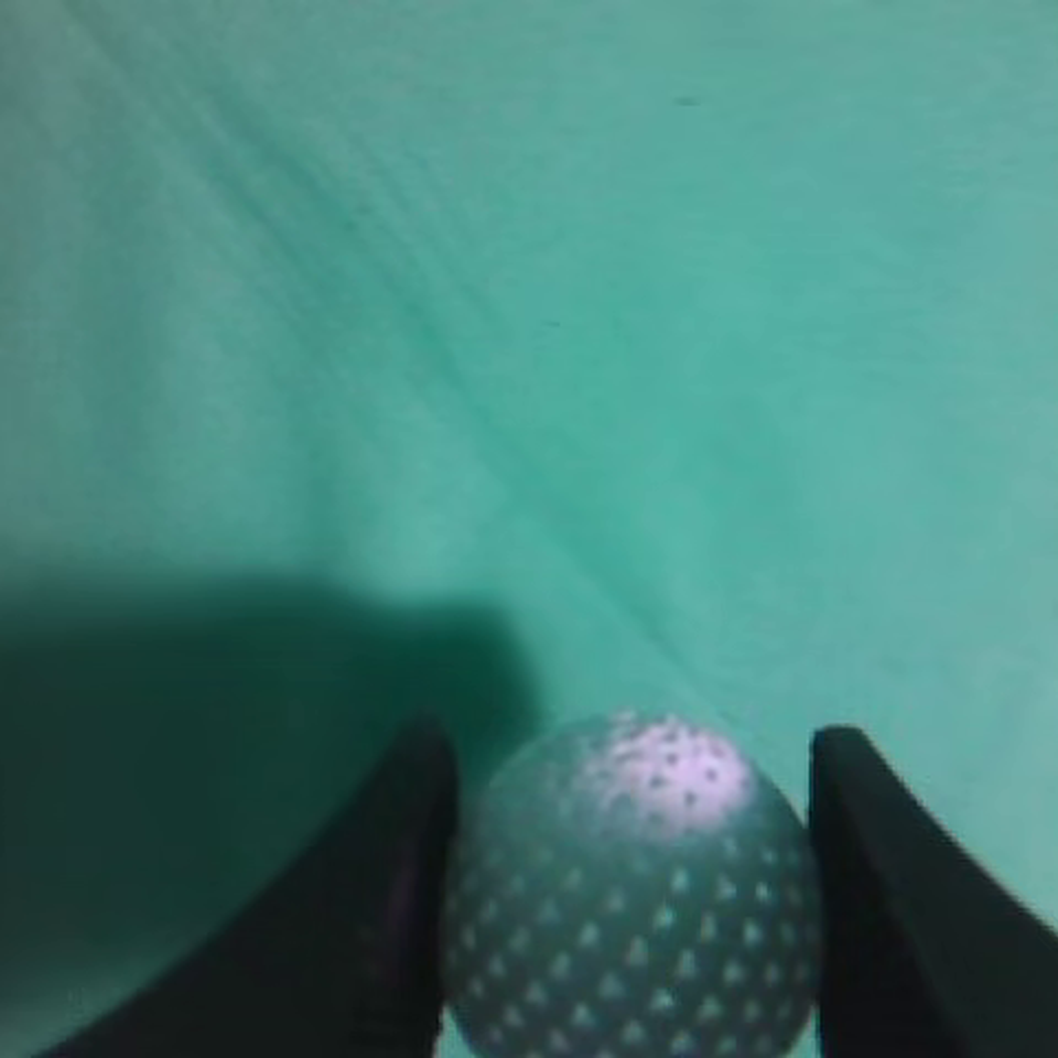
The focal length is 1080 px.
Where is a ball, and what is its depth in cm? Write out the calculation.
Position in the image: (633, 891)
Edges: (448, 884), (818, 884)
Apparent span = 818 - 448 = 370 px
True span ~ 3.4 cm
Depth = focal length * true span / apparent span = 1080 * 3.4 / 370 = 9.9 cm
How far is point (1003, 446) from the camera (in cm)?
18.3
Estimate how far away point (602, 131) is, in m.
0.188
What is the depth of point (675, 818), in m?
0.104
